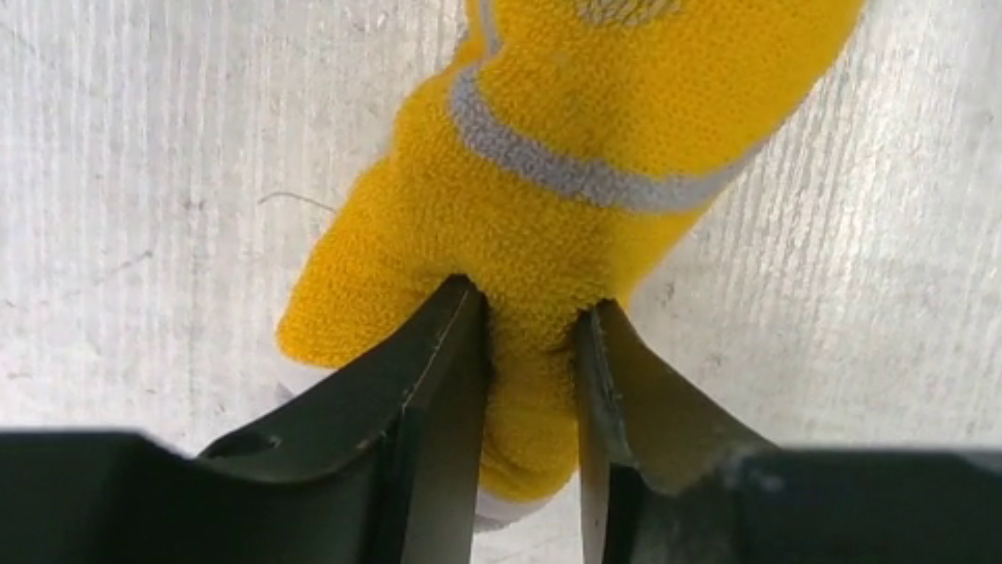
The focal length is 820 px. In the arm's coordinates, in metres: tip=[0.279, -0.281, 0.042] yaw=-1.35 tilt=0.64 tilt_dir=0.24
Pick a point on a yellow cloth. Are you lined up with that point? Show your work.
Yellow cloth: at (660, 9)
Going straight down, the gripper lands at: (530, 293)
Error right in the picture ~ 0.020 m
Error up in the picture ~ 0.051 m
Picture right, in the arm's axes = (cos(yaw), sin(yaw)) = (cos(-1.35), sin(-1.35)) = (0.219, -0.976)
Picture up, in the arm's axes = (-sin(yaw), cos(yaw)) = (0.976, 0.219)
Move = error right * picture right + error up * picture up = 0.020 * (0.219, -0.976) + 0.051 * (0.976, 0.219) = (0.054, -0.008) m
Target = tip + move = (0.279, -0.281) + (0.054, -0.008) = (0.333, -0.289) m
Distance to move = sqrt(0.054**2 + (-0.008)**2) = 0.055 m
Lined up (within 0.02 m)? 0.055 >= 0.02, so no
